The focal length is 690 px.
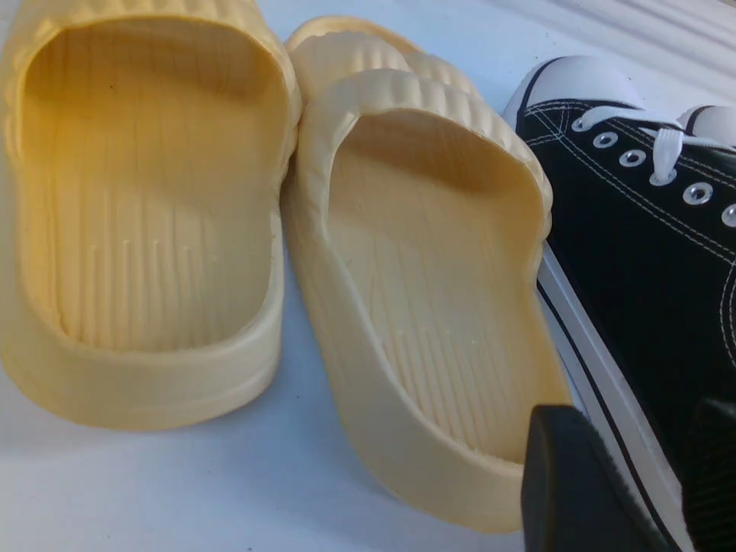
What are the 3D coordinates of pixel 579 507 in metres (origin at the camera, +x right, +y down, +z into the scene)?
(0.027, 0.029, 0.087)

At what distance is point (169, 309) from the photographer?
0.686 ft

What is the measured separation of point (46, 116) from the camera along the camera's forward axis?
0.242 metres

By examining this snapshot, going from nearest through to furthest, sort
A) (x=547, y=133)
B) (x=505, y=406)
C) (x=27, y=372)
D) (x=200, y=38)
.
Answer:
(x=27, y=372) < (x=505, y=406) < (x=200, y=38) < (x=547, y=133)

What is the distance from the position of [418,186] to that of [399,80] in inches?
2.45

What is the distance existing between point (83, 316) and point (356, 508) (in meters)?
0.098

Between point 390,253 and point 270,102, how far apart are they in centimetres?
7.3

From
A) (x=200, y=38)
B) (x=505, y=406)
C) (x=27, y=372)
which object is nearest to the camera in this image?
(x=27, y=372)

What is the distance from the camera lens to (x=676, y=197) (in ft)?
0.863

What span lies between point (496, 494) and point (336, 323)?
7.1 cm

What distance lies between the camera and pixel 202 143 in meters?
0.264

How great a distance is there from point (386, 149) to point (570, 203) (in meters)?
0.081

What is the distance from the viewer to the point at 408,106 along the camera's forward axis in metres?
0.235

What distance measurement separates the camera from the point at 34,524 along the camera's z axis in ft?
0.571

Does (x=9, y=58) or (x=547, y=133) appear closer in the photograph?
(x=9, y=58)

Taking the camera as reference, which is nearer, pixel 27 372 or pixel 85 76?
pixel 27 372

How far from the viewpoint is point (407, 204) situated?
0.287 metres

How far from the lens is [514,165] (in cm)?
26.0

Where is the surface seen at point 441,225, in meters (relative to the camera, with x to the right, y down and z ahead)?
(0.030, -0.021, 0.285)

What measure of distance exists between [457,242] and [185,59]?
0.132m

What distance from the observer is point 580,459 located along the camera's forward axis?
0.316ft

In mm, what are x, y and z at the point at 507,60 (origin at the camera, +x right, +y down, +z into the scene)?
(89, -138, 446)

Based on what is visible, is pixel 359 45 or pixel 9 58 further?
pixel 359 45
